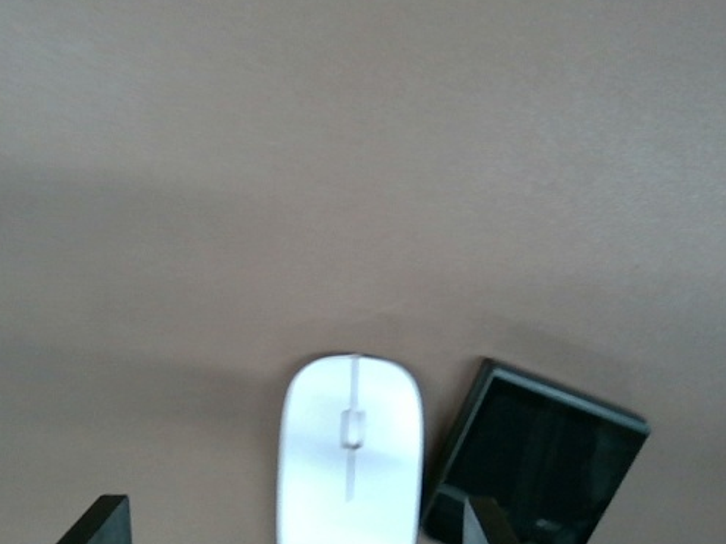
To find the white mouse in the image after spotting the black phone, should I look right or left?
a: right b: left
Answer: b
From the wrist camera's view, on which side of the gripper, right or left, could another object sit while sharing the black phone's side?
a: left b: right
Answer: b
